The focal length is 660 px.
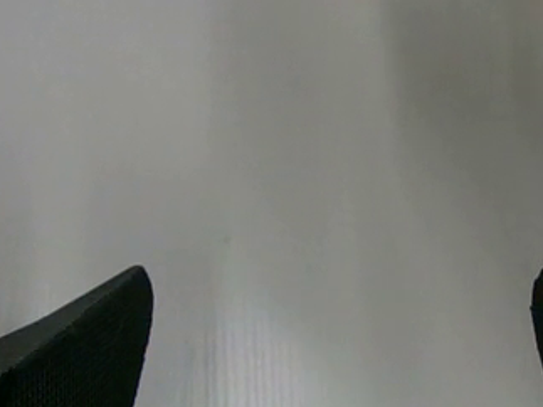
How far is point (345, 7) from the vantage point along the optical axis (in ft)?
1.23

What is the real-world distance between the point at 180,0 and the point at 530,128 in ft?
0.77

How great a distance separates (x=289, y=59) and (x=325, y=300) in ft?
0.42

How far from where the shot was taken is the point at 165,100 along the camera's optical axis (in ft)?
1.04

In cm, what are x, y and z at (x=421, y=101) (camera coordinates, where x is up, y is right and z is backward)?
(6.0, 8.8, -38.2)

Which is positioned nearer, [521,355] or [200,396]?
[200,396]

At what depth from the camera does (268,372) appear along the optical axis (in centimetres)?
30.5

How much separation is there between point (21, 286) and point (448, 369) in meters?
0.21

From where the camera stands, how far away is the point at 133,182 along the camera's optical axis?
11.85 inches

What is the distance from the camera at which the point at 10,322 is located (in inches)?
10.56

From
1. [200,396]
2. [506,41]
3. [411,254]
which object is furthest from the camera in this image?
[506,41]

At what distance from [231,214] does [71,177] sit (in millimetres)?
72

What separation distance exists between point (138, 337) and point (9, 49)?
19.1cm

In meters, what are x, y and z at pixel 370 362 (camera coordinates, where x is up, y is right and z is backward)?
(-0.080, 0.050, -0.329)

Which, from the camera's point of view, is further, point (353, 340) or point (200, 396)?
point (353, 340)

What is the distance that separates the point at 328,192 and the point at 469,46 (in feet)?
0.50

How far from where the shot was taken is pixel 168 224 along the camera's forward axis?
11.92 inches

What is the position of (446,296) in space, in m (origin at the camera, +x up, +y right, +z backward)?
(-0.052, 0.097, -0.358)

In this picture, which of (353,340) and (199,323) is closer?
(199,323)

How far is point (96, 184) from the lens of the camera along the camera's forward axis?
11.59 inches

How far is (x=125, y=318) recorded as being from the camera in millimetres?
139

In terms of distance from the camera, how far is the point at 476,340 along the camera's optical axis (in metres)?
0.36

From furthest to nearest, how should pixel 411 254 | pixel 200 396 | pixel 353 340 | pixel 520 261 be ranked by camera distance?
pixel 520 261
pixel 411 254
pixel 353 340
pixel 200 396
